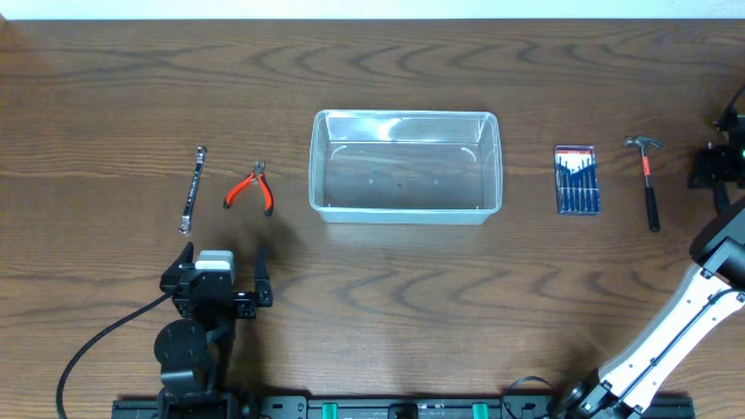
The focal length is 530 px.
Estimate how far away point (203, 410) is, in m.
0.62
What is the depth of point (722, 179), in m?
0.85
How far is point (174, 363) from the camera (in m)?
0.57
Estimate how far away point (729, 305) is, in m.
0.63
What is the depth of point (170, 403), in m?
0.63
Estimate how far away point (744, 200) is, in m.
0.61
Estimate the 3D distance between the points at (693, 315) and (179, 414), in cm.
62.0
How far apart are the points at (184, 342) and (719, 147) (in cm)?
86.7
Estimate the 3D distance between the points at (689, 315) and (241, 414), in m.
0.58
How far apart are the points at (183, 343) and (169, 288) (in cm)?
14.3
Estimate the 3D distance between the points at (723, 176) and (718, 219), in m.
0.26
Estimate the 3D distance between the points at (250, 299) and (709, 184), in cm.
76.0
